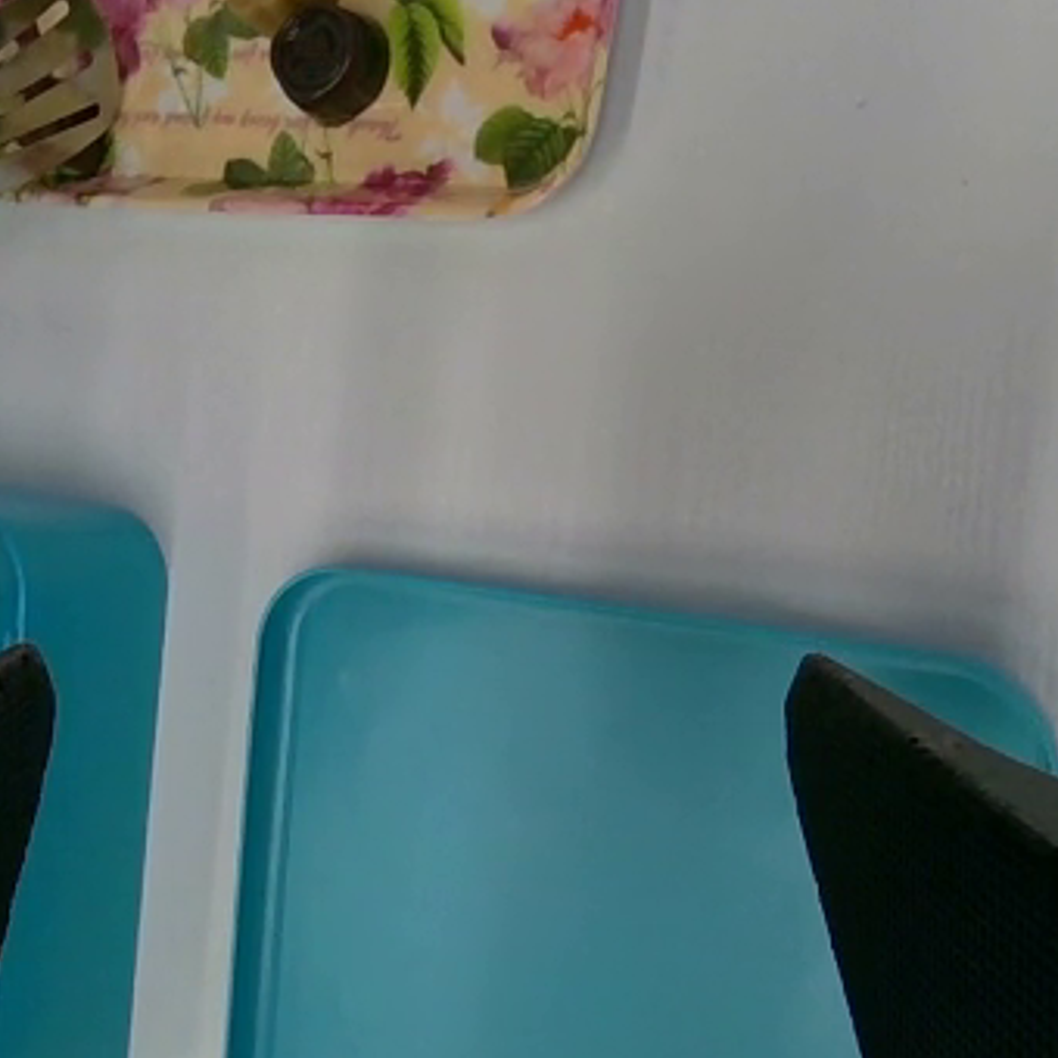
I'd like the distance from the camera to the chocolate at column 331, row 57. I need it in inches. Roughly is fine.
11 in
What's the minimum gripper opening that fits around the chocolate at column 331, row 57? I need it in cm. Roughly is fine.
3 cm
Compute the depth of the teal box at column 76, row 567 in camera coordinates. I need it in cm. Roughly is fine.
31 cm
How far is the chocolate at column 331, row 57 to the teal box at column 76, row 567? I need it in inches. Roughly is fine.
6 in
